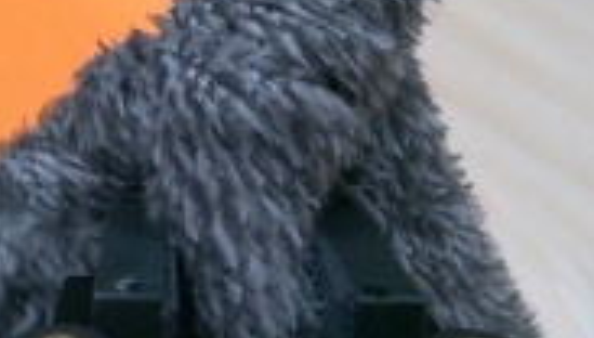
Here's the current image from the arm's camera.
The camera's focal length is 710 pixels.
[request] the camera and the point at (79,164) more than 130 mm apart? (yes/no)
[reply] no
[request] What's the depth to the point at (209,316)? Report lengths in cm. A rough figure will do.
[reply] 8 cm
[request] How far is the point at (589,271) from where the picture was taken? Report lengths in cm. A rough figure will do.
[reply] 21 cm
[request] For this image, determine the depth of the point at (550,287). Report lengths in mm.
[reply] 208 mm
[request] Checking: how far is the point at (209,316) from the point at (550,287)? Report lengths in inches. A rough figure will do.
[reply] 6 in
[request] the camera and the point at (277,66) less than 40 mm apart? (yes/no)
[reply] no
